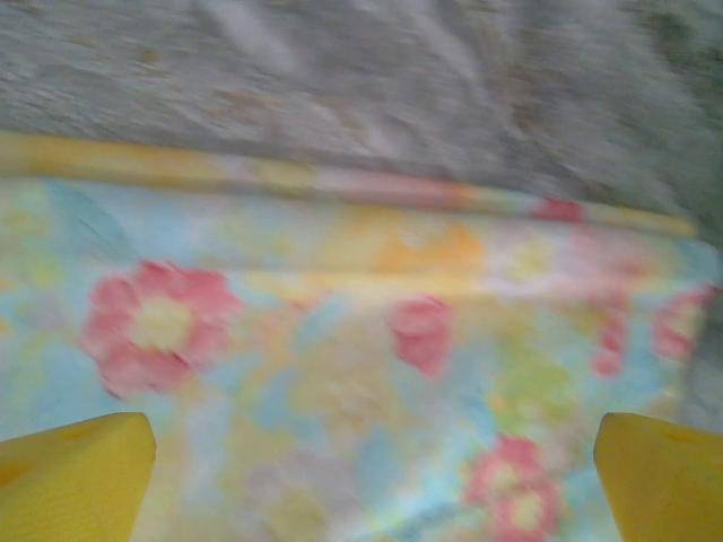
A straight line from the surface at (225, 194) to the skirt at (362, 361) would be 85 millimeters long.
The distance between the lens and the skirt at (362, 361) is 182 millimeters.
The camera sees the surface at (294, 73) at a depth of 152 millimeters.
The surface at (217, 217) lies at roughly 143 millimeters from the camera.
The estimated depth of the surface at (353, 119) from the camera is 165 millimeters.
